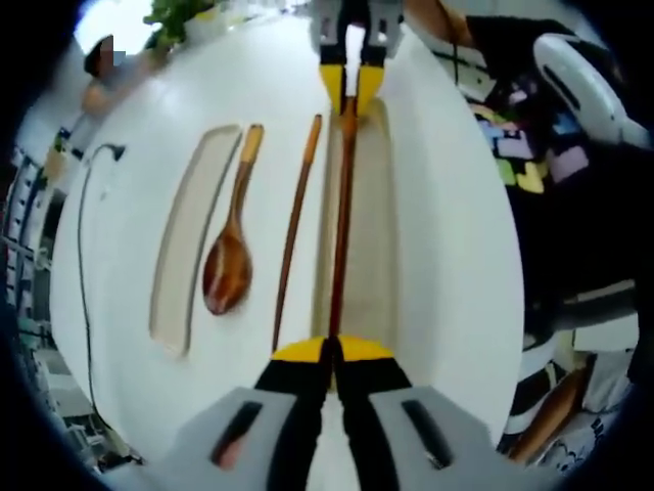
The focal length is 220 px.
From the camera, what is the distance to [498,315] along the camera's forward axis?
0.12 m

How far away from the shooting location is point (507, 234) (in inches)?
5.61

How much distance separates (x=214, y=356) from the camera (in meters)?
0.13

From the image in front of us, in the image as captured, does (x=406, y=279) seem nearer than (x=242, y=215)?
Yes

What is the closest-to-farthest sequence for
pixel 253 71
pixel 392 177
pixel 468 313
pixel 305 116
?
pixel 468 313 < pixel 392 177 < pixel 305 116 < pixel 253 71

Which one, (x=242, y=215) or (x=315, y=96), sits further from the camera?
(x=315, y=96)

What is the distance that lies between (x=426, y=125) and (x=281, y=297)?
210 millimetres

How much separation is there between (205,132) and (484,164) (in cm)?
31.6

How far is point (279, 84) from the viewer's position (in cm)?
22.0

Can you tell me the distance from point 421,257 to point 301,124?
6.56 inches

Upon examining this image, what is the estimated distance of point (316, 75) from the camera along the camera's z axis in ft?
0.72

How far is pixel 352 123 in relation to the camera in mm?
163

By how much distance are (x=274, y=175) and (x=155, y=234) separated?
0.15 metres

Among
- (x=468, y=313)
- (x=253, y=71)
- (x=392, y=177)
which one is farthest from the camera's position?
(x=253, y=71)

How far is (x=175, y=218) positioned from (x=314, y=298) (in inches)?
6.34

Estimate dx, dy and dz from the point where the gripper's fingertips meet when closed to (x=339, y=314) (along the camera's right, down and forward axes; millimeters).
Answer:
(8, -4, 9)

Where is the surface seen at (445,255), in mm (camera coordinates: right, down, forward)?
(84, 10, 143)

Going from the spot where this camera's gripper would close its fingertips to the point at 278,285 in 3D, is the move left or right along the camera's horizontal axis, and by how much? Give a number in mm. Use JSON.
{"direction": "left", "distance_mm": 36}

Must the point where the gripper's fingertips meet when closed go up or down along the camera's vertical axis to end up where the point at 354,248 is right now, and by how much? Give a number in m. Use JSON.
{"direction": "up", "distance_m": 0.047}

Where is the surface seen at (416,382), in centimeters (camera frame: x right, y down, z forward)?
(5.9, 9.8, 11.9)

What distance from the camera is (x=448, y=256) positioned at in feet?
0.47

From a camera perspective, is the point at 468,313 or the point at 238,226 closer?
the point at 468,313

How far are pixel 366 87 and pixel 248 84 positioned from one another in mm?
200

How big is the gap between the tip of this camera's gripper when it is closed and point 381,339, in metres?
0.04

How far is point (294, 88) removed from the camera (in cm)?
21.3

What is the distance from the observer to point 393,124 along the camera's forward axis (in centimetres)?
18.3

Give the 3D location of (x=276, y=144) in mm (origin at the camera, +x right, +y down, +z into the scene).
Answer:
(-53, -93, 185)
